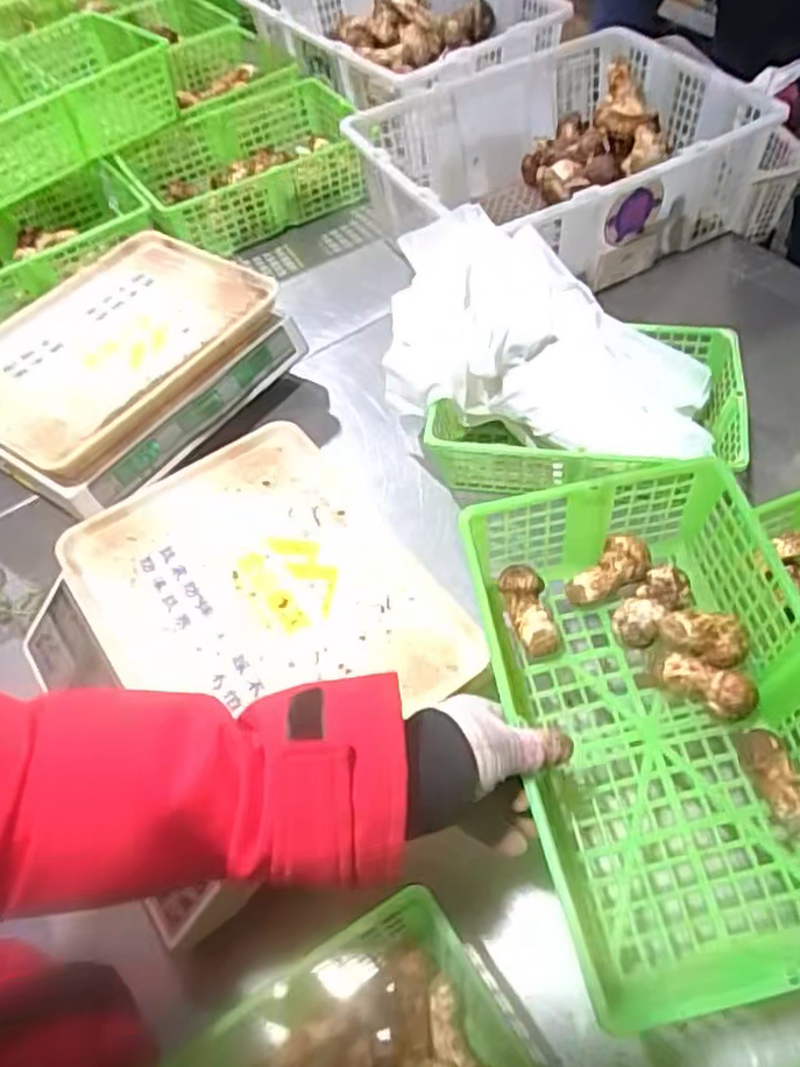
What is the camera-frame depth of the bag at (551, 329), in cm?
79.8
